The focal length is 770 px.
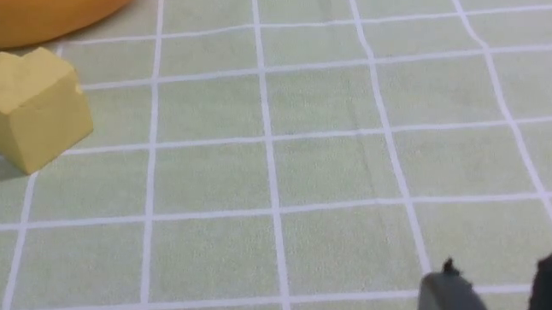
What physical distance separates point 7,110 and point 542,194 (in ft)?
0.668

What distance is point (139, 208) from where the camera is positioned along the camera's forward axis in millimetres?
297

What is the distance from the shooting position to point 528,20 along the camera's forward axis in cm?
37.8

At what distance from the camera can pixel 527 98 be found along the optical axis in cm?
34.0

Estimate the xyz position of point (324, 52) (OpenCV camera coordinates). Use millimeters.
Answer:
(22, -48, 365)

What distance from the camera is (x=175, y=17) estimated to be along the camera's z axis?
0.387 metres

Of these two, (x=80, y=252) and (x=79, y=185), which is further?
(x=79, y=185)

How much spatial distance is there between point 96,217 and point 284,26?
0.466 ft

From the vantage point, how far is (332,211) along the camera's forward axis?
296mm

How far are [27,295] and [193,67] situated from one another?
0.137 meters

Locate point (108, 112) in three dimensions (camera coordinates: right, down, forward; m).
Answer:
(-0.074, -0.019, 0.337)

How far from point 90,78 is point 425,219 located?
6.48 inches

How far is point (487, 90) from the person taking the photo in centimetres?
34.4

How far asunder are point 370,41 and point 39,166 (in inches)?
6.41

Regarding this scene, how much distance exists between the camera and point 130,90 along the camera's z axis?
13.72 inches

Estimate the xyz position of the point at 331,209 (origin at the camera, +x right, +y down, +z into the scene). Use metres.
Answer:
(0.021, 0.021, 0.297)

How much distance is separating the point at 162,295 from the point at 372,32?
0.567ft

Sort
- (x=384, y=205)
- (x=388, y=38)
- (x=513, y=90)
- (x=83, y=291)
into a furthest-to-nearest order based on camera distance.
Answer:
1. (x=388, y=38)
2. (x=513, y=90)
3. (x=384, y=205)
4. (x=83, y=291)

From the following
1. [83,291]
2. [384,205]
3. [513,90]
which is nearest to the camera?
[83,291]

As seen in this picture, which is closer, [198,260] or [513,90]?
[198,260]

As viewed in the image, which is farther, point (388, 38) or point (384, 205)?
point (388, 38)

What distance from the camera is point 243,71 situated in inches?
14.01

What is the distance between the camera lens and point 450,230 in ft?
0.953
